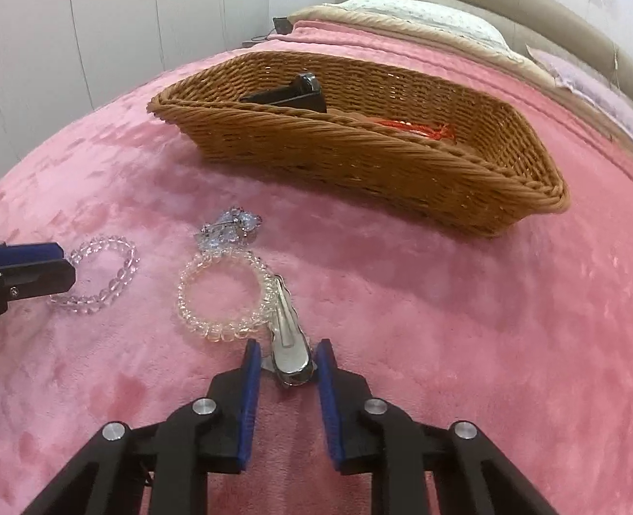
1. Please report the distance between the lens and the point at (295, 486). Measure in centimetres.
8.4cm
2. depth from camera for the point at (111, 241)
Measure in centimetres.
15.4cm
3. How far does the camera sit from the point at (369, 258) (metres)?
0.159m
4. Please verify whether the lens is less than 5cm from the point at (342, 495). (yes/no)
no
